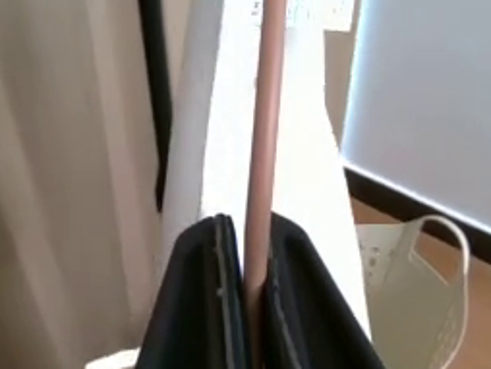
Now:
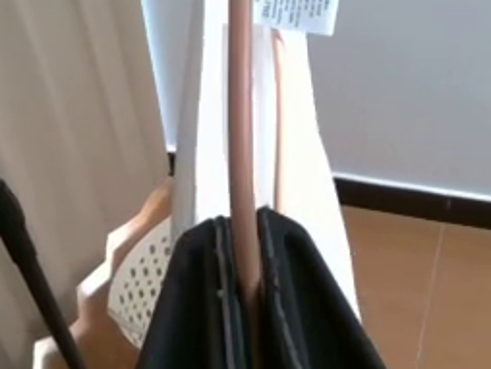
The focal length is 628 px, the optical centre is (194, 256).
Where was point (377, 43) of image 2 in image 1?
out of view
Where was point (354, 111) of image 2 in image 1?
out of view
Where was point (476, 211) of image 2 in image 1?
out of view
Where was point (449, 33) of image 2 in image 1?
out of view
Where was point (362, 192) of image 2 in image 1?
out of view
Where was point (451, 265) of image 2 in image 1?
out of view
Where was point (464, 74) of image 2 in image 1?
out of view
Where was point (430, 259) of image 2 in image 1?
out of view
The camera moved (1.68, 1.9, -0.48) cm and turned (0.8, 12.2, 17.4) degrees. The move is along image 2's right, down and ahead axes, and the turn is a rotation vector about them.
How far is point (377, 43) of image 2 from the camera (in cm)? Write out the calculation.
In image 1: out of view, so can't triangulate
Depth ≈ 123.5 cm
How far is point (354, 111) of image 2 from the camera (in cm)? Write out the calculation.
In image 1: out of view, so can't triangulate
Depth ≈ 135.8 cm
